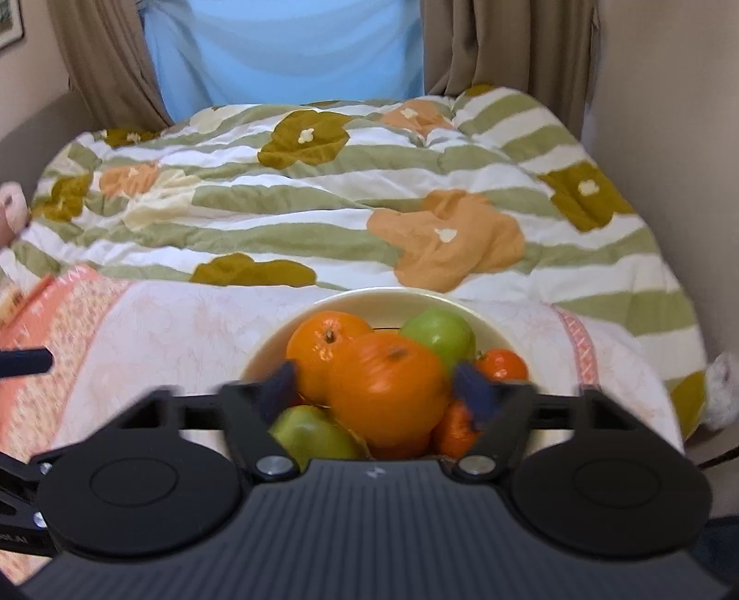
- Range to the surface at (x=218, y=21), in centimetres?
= 96.4
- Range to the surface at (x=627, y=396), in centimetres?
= 19.5
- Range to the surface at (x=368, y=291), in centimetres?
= 24.0
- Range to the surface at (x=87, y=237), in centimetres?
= 70.5
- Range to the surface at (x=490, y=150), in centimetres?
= 69.5
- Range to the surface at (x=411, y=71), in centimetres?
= 116.0
